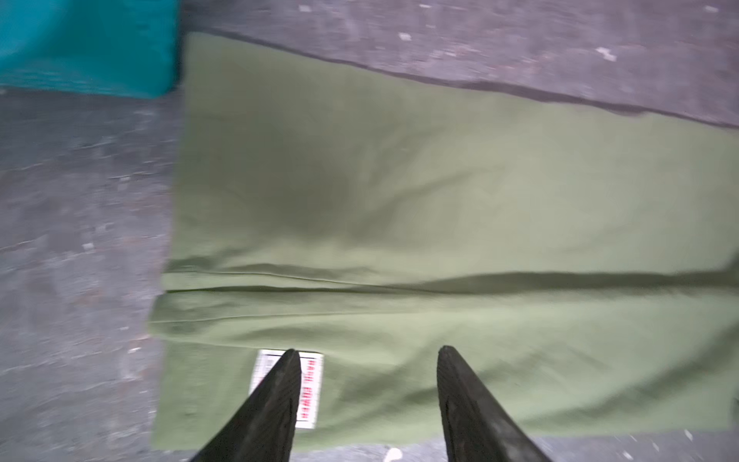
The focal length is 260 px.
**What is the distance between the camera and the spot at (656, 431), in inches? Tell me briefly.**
Roughly 8.4 in from the viewpoint.

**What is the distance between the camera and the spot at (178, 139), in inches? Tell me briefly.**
Roughly 6.9 in from the viewpoint.

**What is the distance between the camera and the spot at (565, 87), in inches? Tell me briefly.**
Roughly 8.2 in from the viewpoint.

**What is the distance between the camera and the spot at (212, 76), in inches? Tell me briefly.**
Roughly 7.0 in from the viewpoint.

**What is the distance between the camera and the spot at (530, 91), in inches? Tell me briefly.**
Roughly 8.1 in from the viewpoint.

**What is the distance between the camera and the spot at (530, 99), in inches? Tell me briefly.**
Roughly 8.1 in from the viewpoint.

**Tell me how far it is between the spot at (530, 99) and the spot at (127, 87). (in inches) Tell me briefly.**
About 10.7 in apart.

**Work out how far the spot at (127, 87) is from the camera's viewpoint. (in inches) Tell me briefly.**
Roughly 5.7 in.

